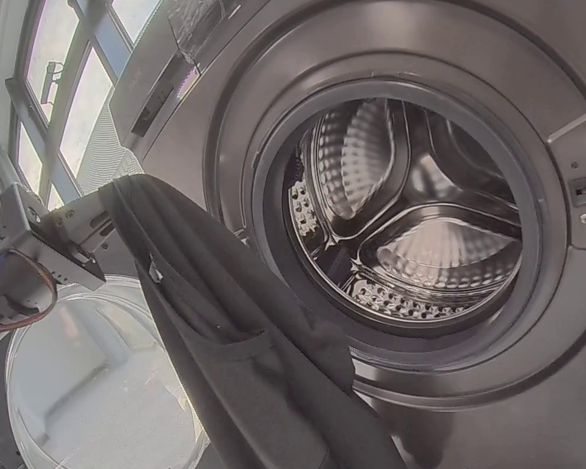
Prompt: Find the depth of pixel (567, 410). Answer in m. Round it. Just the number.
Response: 0.22

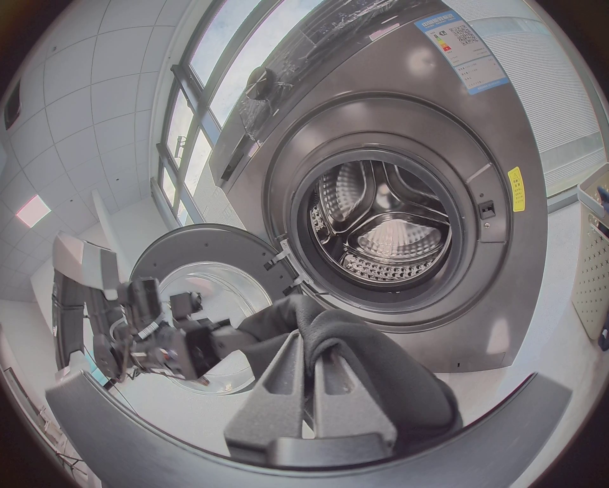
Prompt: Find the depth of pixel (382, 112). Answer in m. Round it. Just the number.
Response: 0.16

